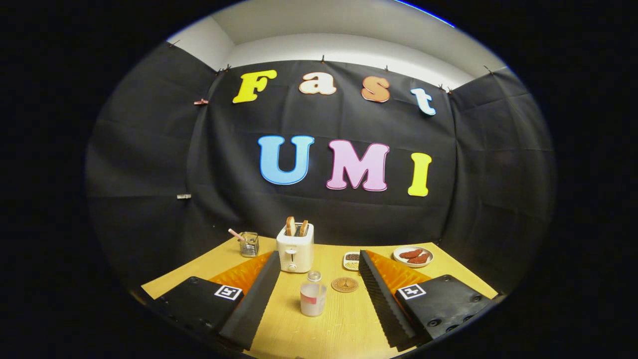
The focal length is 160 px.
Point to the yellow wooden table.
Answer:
[349, 324]

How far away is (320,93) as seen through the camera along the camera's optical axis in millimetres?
838

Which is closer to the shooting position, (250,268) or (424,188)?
(250,268)

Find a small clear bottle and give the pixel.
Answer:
(313, 296)

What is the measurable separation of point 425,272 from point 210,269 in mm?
824

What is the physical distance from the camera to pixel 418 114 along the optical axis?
86.3cm

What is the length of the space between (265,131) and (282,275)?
2.720 ft

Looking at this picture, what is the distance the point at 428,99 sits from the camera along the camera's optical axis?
0.852m

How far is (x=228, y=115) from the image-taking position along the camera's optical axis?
32.54 inches

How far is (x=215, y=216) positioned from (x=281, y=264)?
65.0 cm

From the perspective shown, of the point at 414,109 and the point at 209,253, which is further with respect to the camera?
the point at 414,109

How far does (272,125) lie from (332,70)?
23.98 inches

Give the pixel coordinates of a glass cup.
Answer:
[249,244]

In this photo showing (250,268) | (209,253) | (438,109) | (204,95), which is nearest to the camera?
(250,268)

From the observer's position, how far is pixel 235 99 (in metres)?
0.818

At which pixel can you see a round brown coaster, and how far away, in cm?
(344, 284), 43.9 cm

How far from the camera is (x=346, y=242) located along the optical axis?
88.7cm

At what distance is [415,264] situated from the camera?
20.16 inches

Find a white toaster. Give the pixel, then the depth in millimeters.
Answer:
[295,248], 490 millimeters

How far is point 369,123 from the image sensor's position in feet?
2.824

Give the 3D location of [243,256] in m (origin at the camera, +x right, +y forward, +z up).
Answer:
(-0.335, 0.577, -0.343)

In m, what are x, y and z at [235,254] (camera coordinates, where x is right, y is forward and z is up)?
(-0.390, 0.597, -0.348)
